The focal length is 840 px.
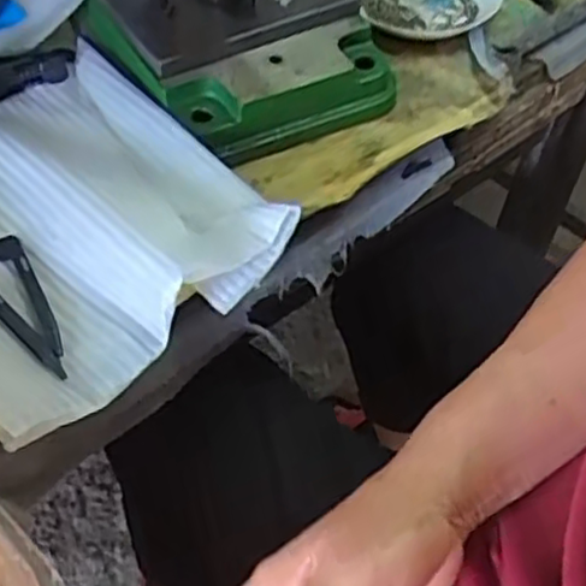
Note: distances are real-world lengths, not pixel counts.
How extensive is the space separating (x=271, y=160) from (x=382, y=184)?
0.229 ft

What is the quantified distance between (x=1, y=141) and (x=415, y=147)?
25.5 centimetres

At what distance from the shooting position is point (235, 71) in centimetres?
51.0

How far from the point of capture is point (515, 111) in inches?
22.77

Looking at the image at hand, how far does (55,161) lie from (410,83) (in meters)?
0.239

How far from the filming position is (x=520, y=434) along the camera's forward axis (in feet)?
1.092

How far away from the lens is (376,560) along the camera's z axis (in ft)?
0.933

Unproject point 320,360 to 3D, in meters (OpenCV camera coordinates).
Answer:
(0.036, 0.088, 1.092)

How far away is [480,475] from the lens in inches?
12.64

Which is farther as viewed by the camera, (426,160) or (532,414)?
(426,160)

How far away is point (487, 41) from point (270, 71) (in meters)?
0.173

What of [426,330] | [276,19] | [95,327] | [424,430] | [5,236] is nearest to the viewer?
[424,430]

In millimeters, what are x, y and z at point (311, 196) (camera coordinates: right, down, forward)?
(10, -56, 493)

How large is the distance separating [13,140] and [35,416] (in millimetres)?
210

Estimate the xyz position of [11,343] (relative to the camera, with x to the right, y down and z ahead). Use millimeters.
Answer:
(-144, 26, 424)

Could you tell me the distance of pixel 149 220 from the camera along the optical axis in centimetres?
45.9

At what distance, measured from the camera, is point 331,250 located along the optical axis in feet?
1.667

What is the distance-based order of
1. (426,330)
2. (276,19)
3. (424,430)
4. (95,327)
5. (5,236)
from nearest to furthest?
(424,430) < (95,327) < (5,236) < (276,19) < (426,330)

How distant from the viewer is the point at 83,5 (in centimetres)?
56.1

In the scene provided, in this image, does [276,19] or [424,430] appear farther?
[276,19]

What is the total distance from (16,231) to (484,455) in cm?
29.4

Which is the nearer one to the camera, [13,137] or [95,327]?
[95,327]

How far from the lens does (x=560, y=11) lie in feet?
2.018
